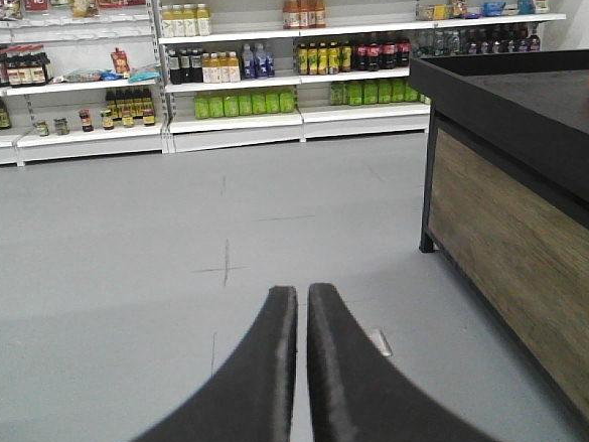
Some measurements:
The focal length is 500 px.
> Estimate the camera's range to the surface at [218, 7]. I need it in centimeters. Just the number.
337.0
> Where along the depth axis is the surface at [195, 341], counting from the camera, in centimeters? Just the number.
159.9
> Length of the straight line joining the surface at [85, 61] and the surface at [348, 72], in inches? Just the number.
71.4
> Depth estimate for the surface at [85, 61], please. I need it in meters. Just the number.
3.405
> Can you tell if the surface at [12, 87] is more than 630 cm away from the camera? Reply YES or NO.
NO
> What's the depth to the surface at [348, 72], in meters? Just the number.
3.414
